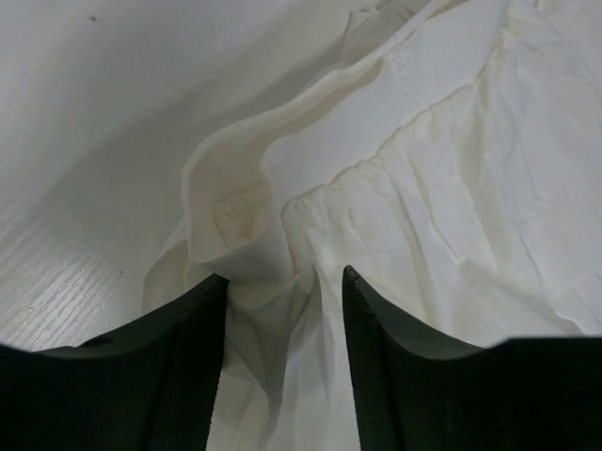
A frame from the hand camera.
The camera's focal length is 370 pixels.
At what distance from the camera does the surface at x=158, y=272 appear?
0.170 metres.
Next, the distance between the surface at x=158, y=272 and the surface at x=396, y=374.
0.136 metres.
Is the surface at x=217, y=224 nearer than 0.09 metres to the camera or not? Reply YES or NO.
NO.
Which of these two is further from the camera: the surface at x=252, y=219, the surface at x=335, y=39?
The surface at x=335, y=39.
Is the camera closer to the surface at x=484, y=253 than to the surface at x=396, y=374? Reply YES or NO.
NO.
Find the distance between the surface at x=77, y=381 and the camera.
0.048 metres.
